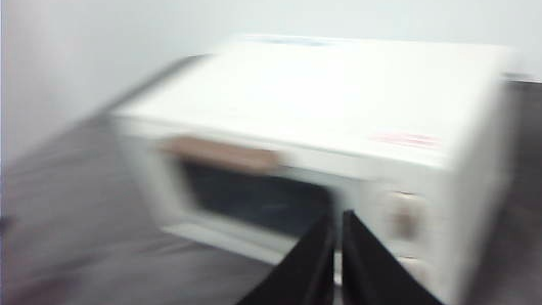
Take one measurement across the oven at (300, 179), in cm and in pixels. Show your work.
Physical size ≈ 25.7 cm
Edge pixels: (282, 256), (336, 39)
Size in pixels = √((336 − 282)² + (256 − 39)²) = 224 px
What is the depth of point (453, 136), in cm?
35.9
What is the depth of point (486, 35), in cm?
77.0
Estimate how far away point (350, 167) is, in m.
0.37
